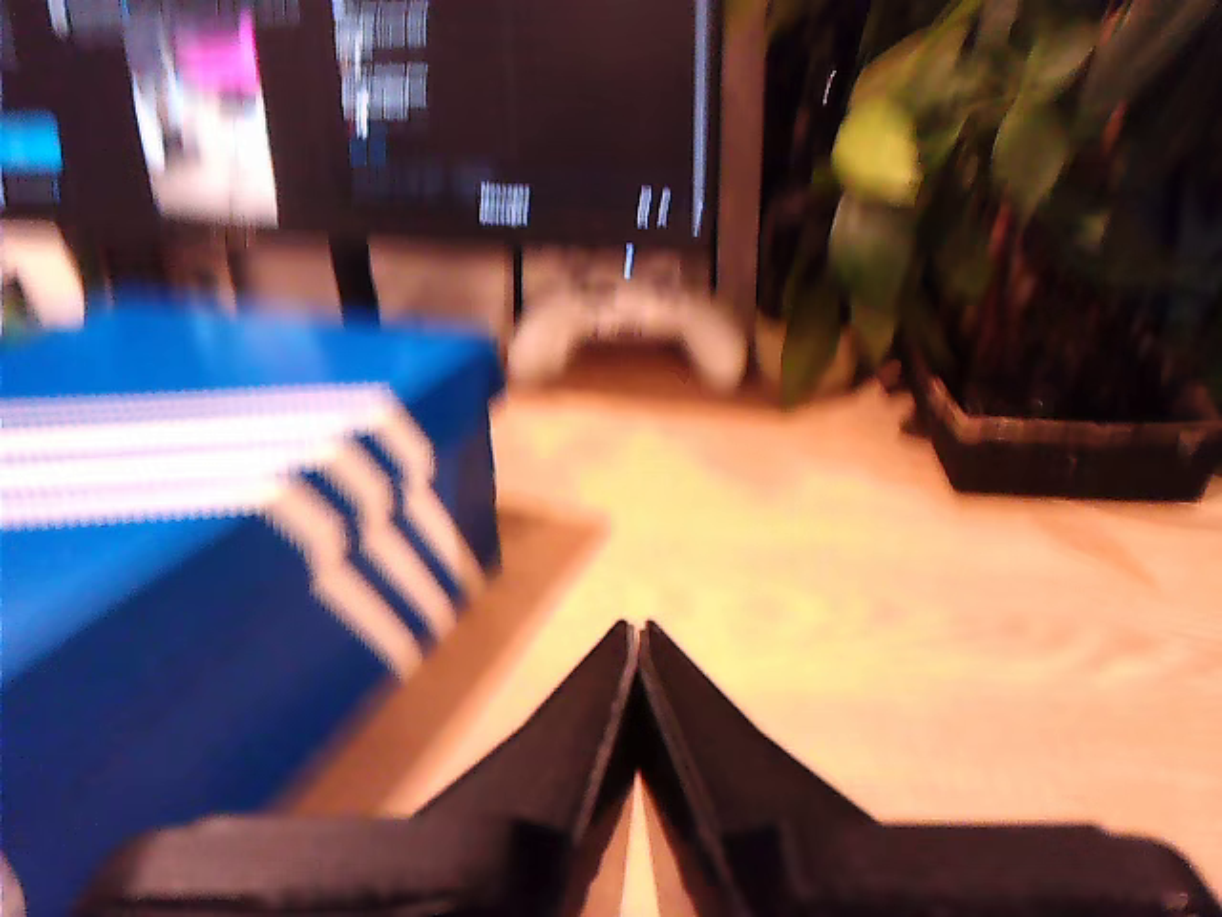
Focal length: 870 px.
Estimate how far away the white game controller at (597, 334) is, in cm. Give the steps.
Real size ~ 15.2 cm
Edge pixels: (517, 331), (746, 340)
Size in pixels = sqrt((746 - 517)**2 + (340 - 331)**2) = 229 px
Distance = focal length * real size / size in pixels = 870 * 15.2 / 229 = 57.7 cm
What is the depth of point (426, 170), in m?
0.459
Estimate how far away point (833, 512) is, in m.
0.428
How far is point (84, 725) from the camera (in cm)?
20.1
